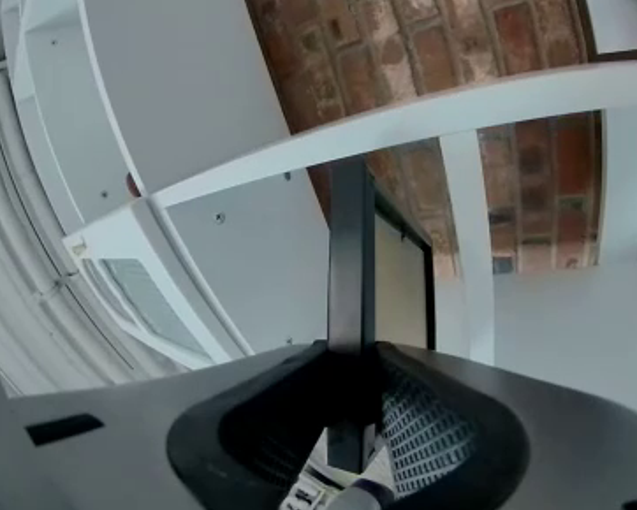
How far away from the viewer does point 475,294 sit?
0.121 m

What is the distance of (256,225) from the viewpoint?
309mm

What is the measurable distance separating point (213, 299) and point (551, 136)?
47.0 cm

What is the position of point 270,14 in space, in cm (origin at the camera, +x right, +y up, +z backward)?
(-9.4, 39.5, -33.7)

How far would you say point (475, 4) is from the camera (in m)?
0.210

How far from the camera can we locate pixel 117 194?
44.3cm

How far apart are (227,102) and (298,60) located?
0.562 feet

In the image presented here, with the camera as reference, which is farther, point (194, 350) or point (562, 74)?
point (194, 350)

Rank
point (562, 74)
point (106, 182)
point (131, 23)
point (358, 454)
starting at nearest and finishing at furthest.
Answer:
point (562, 74) → point (358, 454) → point (131, 23) → point (106, 182)

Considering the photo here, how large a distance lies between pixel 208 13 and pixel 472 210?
0.383 meters

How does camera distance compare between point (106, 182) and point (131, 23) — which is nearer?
point (131, 23)

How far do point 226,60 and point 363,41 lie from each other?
0.650 ft

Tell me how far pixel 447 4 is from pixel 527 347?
0.435 metres

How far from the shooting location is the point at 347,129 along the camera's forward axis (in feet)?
0.343

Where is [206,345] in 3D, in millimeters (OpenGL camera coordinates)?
(-135, -111, -314)

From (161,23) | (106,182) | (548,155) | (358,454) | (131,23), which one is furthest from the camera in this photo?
(106,182)

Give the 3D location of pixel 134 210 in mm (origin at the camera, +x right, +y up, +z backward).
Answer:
(-166, 35, -216)

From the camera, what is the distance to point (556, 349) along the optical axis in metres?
0.215

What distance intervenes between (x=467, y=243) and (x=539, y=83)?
0.072m

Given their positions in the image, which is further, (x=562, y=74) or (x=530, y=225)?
(x=530, y=225)

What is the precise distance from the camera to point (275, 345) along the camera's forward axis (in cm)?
32.9

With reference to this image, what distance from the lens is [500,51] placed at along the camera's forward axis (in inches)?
9.12

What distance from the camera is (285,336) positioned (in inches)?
13.60
